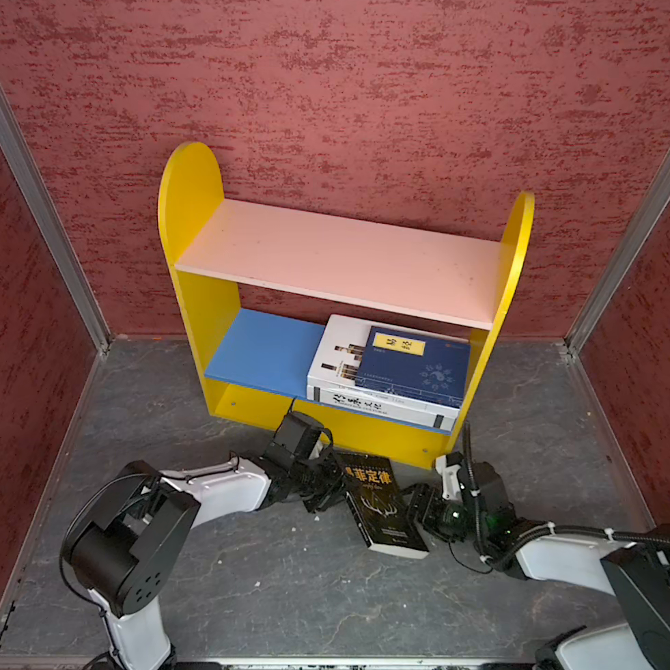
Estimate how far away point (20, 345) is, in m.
0.94
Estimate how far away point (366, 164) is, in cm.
92.9
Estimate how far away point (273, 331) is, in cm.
108.2
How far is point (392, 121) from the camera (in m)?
0.87
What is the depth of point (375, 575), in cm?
87.0
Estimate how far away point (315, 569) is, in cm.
87.7
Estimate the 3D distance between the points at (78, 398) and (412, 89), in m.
0.97
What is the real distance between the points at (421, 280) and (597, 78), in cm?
47.2
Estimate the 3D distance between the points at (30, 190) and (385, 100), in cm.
69.0
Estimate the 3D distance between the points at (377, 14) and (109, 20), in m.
0.41
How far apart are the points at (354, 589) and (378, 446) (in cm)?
29.4
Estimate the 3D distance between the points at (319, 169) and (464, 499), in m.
0.65
